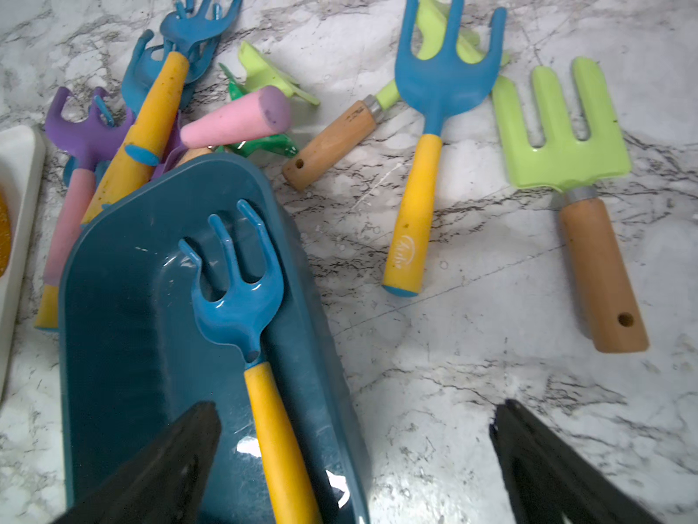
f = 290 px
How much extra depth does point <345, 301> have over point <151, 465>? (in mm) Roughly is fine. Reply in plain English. Point <345, 301> is farther by 149 mm.
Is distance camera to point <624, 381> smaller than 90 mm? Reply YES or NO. NO
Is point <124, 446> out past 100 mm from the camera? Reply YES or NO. YES
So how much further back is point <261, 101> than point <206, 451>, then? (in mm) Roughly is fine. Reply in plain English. by 83 mm
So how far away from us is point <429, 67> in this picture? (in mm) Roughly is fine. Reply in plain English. I'd say 205 mm.
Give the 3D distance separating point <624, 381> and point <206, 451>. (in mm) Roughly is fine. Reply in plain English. Approximately 215 mm.
